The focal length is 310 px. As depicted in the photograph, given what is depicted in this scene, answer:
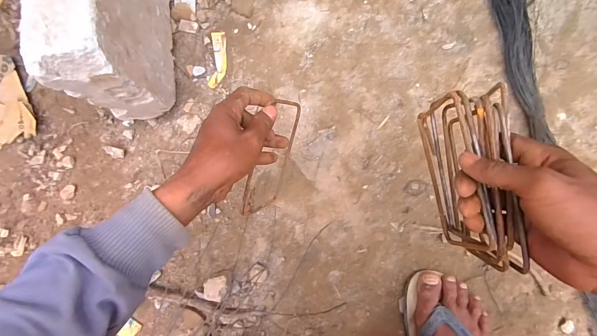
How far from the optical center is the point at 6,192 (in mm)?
597

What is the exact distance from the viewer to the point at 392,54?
54.9 centimetres

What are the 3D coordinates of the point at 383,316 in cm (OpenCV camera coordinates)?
(13.5, 23.5, 49.8)

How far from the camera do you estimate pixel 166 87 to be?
0.529m

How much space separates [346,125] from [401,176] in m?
0.126

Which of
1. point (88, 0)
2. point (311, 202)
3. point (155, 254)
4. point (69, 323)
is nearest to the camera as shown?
point (69, 323)

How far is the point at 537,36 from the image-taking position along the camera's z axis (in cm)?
51.9

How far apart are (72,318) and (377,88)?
1.648ft

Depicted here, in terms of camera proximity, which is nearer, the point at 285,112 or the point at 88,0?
the point at 88,0

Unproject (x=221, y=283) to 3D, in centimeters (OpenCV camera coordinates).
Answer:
(-12.4, 18.5, 50.6)

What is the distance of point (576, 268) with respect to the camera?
21.3 cm

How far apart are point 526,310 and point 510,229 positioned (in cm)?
30.3

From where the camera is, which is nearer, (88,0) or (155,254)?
(155,254)

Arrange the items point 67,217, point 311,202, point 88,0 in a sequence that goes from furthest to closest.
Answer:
point 67,217
point 311,202
point 88,0

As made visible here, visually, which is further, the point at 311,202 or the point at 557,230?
the point at 311,202

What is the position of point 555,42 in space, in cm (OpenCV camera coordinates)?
(41.8, -20.3, 51.0)

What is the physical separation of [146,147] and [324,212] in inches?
13.75

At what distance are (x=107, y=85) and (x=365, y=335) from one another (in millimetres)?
533

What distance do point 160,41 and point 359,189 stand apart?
1.356 feet

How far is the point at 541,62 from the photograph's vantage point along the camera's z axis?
51.4 centimetres

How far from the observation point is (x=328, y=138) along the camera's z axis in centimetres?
53.6

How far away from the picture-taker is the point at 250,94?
0.349 m

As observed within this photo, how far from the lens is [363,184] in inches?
20.49
